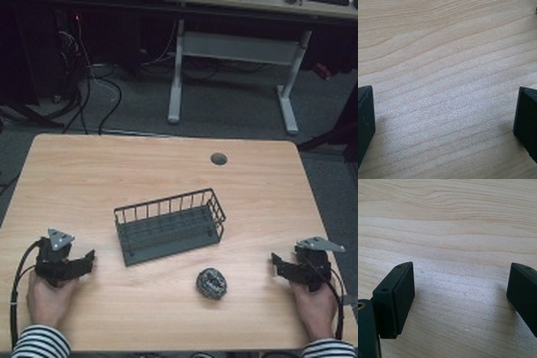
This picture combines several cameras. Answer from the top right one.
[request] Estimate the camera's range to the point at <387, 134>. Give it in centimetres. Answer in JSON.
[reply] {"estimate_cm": 10.4}
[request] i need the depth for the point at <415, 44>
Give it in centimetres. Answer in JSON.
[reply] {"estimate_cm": 13.1}
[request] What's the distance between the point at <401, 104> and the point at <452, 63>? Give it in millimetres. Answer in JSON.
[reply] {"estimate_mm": 37}
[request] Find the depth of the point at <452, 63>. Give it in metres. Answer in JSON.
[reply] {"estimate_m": 0.127}
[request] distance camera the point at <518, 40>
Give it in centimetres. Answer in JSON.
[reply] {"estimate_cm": 13.9}
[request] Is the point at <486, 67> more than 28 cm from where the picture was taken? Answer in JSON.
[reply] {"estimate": false}
